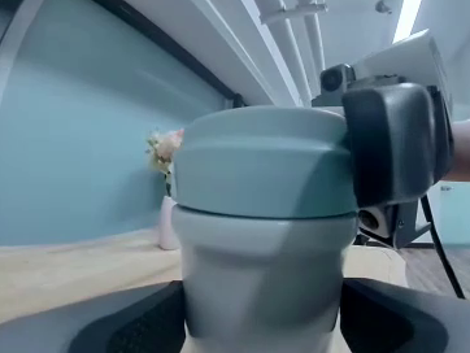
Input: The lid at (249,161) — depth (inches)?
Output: It's about 1.7 inches away.
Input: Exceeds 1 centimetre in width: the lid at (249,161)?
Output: Yes.
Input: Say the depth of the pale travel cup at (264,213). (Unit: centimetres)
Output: I'd say 4.5 centimetres.
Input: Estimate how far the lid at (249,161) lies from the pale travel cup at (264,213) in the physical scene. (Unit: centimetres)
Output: Just about 1.3 centimetres.
